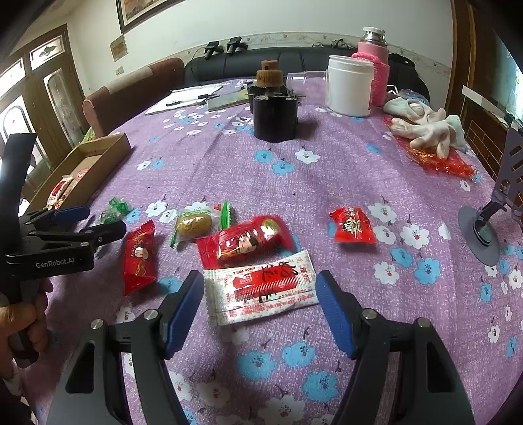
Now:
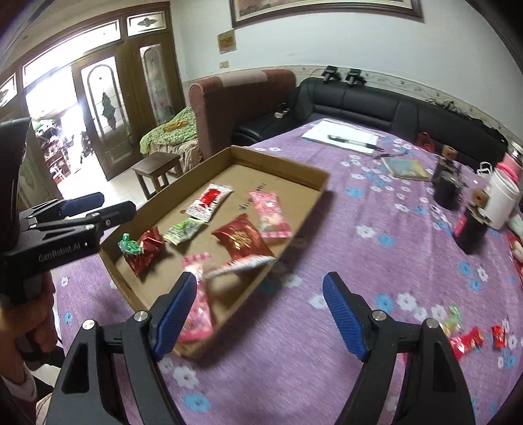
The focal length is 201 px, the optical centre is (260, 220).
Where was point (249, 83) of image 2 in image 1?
[135, 83]
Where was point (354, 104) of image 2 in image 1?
[236, 69]
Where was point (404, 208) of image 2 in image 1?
[197, 131]
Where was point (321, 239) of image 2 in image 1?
[109, 184]
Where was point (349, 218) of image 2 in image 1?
[136, 160]
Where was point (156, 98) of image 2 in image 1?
[66, 123]
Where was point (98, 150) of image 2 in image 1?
[27, 193]
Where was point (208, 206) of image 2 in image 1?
[56, 194]
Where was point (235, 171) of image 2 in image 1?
[82, 163]
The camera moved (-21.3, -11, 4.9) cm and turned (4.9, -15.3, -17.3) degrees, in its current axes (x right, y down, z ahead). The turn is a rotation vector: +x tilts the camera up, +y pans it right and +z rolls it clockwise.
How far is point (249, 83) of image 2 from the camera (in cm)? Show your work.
Same point in image 1: (135, 83)
Lens distortion: too large to triangulate
Depth ≈ 120.6 cm
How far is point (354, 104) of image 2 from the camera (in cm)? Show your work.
Same point in image 1: (236, 69)
Lens distortion: too large to triangulate
Depth ≈ 112.1 cm
